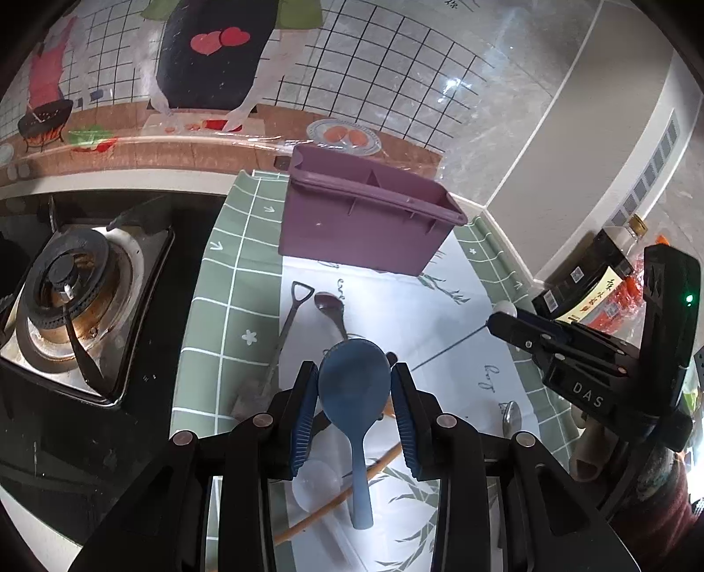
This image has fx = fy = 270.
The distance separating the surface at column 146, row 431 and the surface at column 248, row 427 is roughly 147 mm.
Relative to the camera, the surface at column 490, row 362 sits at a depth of 300 mm.
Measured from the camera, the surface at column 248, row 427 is 69 mm away.
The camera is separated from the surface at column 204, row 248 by 253 mm.
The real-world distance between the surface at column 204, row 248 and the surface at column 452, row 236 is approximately 406 mm.
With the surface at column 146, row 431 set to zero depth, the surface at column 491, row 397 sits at 131 mm.
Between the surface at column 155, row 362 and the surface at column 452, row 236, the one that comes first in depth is the surface at column 155, row 362.
